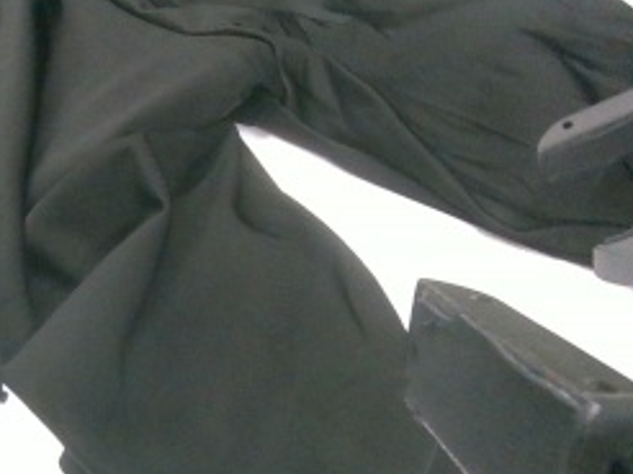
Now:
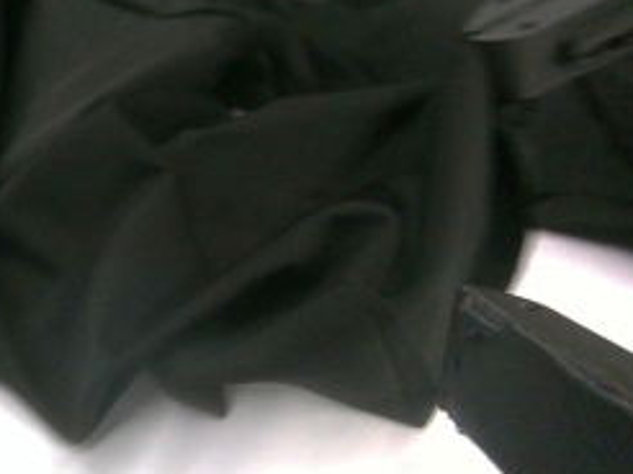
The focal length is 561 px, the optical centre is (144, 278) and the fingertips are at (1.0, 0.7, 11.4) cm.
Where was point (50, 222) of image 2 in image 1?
[81, 240]
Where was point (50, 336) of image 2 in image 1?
[75, 345]
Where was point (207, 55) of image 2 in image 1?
[233, 75]
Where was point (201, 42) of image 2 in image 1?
[229, 62]
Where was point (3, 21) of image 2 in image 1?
[35, 35]
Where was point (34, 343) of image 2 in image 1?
[61, 352]
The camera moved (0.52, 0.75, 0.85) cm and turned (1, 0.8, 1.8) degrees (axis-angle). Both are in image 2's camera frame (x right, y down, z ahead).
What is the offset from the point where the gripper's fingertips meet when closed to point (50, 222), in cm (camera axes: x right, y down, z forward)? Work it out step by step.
Match in image 1: (81, 240)
Lens distortion: small
Corrected for the turn = (81, 240) rotated by (-1, -0.8, -1.8) degrees = (72, 252)
Disparity in y = 252 − 222 = 30 px
Pixels from centre = 252 − 278 = -26 px
Depth = (focal length × move down − pixels from centre × move ahead) / disparity = (561 × 0.75 − (-26) × 0.85) / 30 = (420.75 − (-22.1)) / 30 = 442.85 / 30 = 14.8 cm
Right of the camera = (x − centre x) × depth / focal length = (50 − 144) × 14.8 / 561 = -2.5 cm
Down from the camera = (y − centre y) × depth / focal length = (222 − 278) × 14.8 / 561 = -1.5 cm
From the fingertips = (right, down, depth) − fingertips = (-2.5, -1.5, 14.8) − (1.0, 0.7, 11.4) = (-3.5, -2.2, 3.4) cm
Would the fingertips close on that exact spot? no
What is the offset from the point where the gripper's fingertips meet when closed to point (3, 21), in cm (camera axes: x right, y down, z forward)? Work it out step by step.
Match in image 1: (35, 35)
Lens distortion: small
Corrected for the turn = (35, 35) rotated by (-1, -0.8, -1.8) degrees = (20, 49)
Disparity in y = 49 − 21 = 28 px
Pixels from centre = 49 − 278 = -229 px
Depth = (focal length × move down − pixels from centre × move ahead) / disparity = (561 × 0.75 − (-229) × 0.85) / 28 = (420.75 − (-194.65)) / 28 = 615.4 / 28 = 22.0 cm
Right of the camera = (x − centre x) × depth / focal length = (3 − 144) × 22.0 / 561 = -5.5 cm
Down from the camera = (y − centre y) × depth / focal length = (21 − 278) × 22.0 / 561 = -10.1 cm
From the fingertips = (right, down, depth) − fingertips = (-5.5, -10.1, 22.0) − (1.0, 0.7, 11.4) = (-6.5, -10.8, 10.6) cm
Would the fingertips close on that exact spot? no
